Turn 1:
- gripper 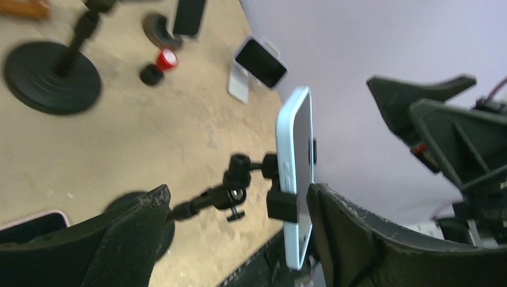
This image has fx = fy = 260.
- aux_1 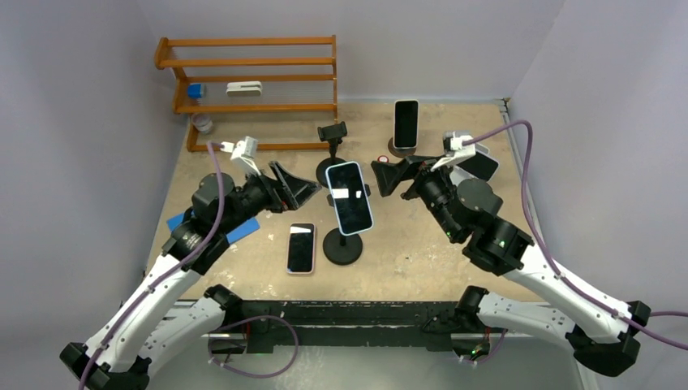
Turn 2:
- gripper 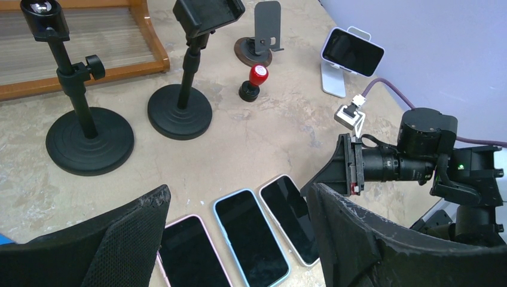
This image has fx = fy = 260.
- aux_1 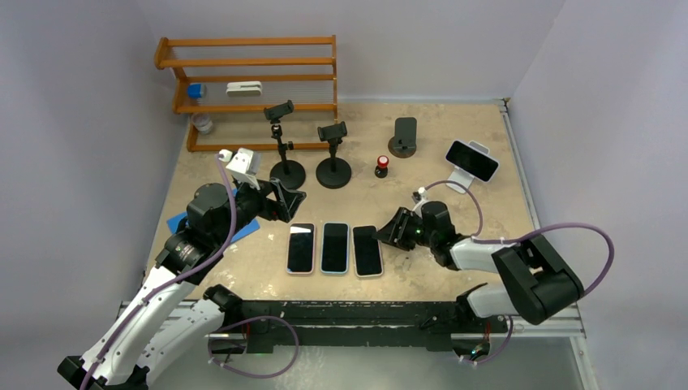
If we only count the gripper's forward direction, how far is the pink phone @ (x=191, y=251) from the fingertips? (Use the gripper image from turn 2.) 5.1 centimeters
